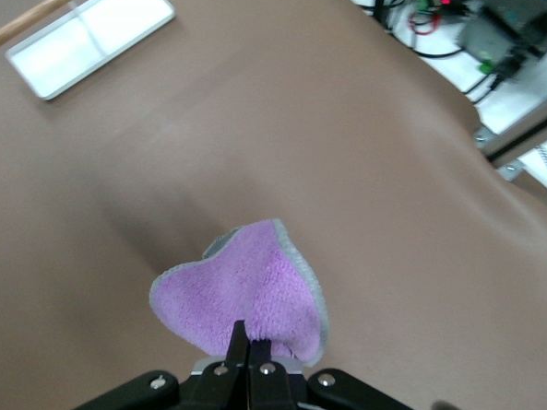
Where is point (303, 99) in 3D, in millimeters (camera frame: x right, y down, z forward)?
(43, -154, 524)

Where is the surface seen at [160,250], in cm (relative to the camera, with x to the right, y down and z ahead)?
(-14.7, 5.9, 46.4)

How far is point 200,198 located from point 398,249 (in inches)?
10.68

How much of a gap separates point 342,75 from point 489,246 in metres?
0.317

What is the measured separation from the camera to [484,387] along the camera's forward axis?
0.426m

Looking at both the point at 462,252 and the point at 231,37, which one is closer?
the point at 462,252

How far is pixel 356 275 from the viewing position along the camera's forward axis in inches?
18.03

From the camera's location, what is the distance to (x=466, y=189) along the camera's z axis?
0.486m

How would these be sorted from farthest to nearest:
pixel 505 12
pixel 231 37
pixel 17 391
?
1. pixel 231 37
2. pixel 505 12
3. pixel 17 391

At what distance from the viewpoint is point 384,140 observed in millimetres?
505

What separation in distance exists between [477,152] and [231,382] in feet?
1.653

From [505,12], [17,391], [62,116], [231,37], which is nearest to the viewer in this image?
[17,391]

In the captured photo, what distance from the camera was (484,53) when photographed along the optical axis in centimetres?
51.8

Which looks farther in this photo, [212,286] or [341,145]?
[341,145]

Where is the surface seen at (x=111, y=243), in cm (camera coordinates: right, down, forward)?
(-21.2, 5.1, 46.6)

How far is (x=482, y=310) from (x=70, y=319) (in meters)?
0.519

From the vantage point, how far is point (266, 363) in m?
0.119

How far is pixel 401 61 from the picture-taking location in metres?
0.535

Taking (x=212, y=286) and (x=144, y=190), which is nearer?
(x=212, y=286)

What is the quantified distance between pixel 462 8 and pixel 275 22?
283 millimetres

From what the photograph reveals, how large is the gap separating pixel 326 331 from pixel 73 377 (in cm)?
40.4

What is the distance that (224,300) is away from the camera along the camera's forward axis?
0.565 ft

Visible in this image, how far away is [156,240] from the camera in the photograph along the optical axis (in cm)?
46.7
